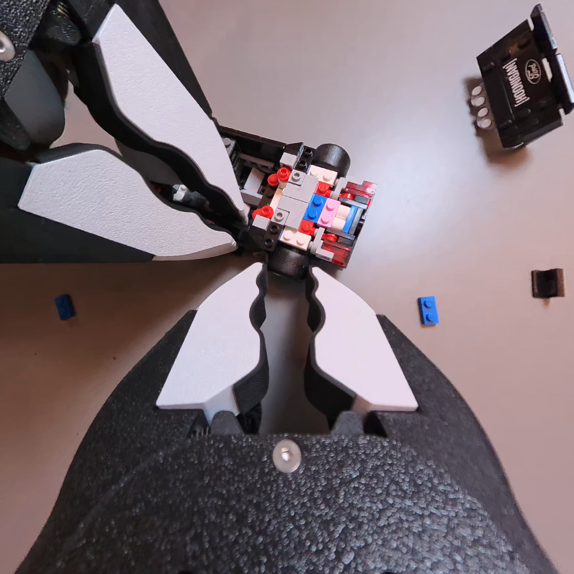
What's the range from the camera to the blue plate near (x=65, y=307)? No need to be exact.
16 cm

Is distance camera to the spot at (x=444, y=437) smaller than 3 cm?
No

distance from camera to the car near (x=304, y=204)? No need to be exact.
13 cm

What's the camera's distance to the spot at (x=453, y=317)? No need to be exact.
14 cm

camera to the spot at (x=559, y=264) distance pls
No need to be exact.
14 cm

am i right that the spot at (x=57, y=135) is further from camera than the spot at (x=558, y=132)
No

Please tell me the depth of the spot at (x=12, y=163) as seen from the camera. No need to be exact.
6 cm

Say how far the spot at (x=20, y=401) is from the spot at (x=559, y=264). No need to be exact.
35 cm

